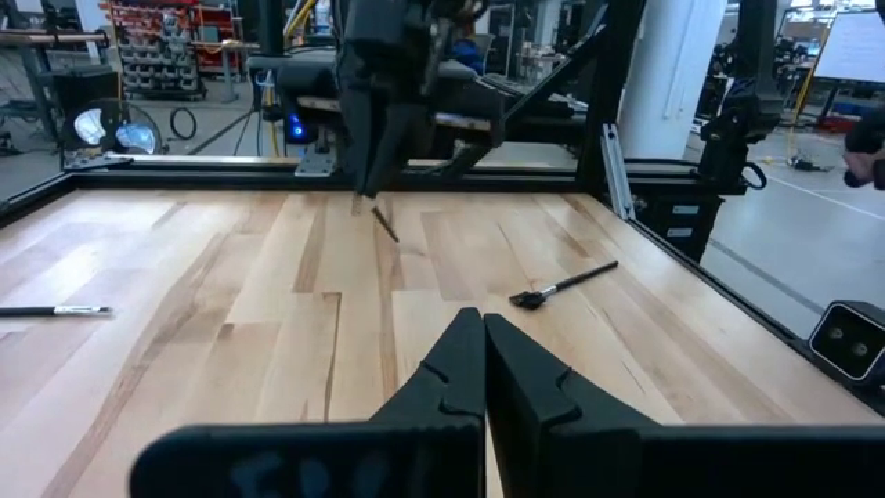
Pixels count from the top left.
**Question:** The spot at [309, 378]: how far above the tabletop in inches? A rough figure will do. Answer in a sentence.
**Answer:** It's 0 in up.

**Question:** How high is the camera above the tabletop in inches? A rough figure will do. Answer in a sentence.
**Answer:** The camera is at 9 in.

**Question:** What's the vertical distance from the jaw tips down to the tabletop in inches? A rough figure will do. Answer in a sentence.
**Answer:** I'd estimate 6 in.

